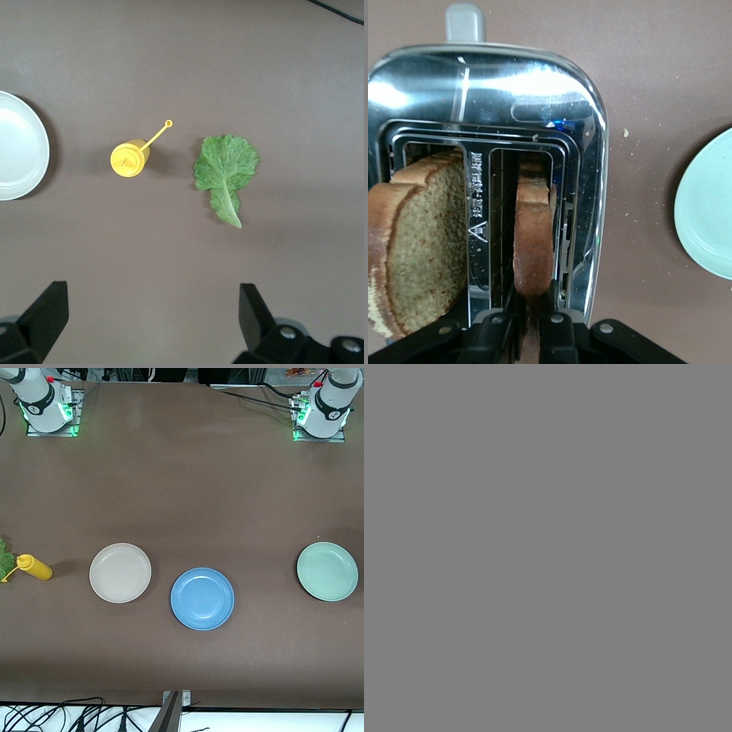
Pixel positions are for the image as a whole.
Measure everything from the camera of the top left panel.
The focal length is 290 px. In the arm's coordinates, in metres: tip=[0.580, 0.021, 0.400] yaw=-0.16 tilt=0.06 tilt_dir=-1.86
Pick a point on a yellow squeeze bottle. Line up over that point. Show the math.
Yellow squeeze bottle: pixel (129, 158)
Where the gripper would land: (169, 177)
Offset right in the image ≈ -0.050 m
Offset up in the image ≈ 0.051 m
Image right, in the arm's axes = (cos(yaw), sin(yaw)) = (cos(-0.16), sin(-0.16)) = (0.987, -0.159)
Image up, in the arm's axes = (-sin(yaw), cos(yaw)) = (0.159, 0.987)
Move = offset right * image right + offset up * image up = -0.050 * (0.987, -0.159) + 0.051 * (0.159, 0.987) = (-0.041, 0.058) m
Target = tip + move = (0.580, 0.021) + (-0.041, 0.058) = (0.539, 0.079) m
Distance to move = sqrt((-0.041)^2 + 0.058^2) = 0.071 m
Already lined up (within 0.02 m)? 0.071 >= 0.02, so no
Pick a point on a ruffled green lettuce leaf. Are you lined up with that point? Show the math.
Ruffled green lettuce leaf: pixel (225, 168)
Where the gripper would land: (169, 177)
Offset right in the image ≈ 0.103 m
Offset up in the image ≈ 0.019 m
Image right, in the arm's axes = (cos(yaw), sin(yaw)) = (cos(-0.16), sin(-0.16)) = (0.987, -0.159)
Image up, in the arm's axes = (-sin(yaw), cos(yaw)) = (0.159, 0.987)
Move = offset right * image right + offset up * image up = 0.103 * (0.987, -0.159) + 0.019 * (0.159, 0.987) = (0.105, 0.002) m
Target = tip + move = (0.580, 0.021) + (0.105, 0.002) = (0.685, 0.023) m
Distance to move = sqrt(0.105^2 + 0.002^2) = 0.105 m
Lined up (within 0.02 m)? 0.105 >= 0.02, so no
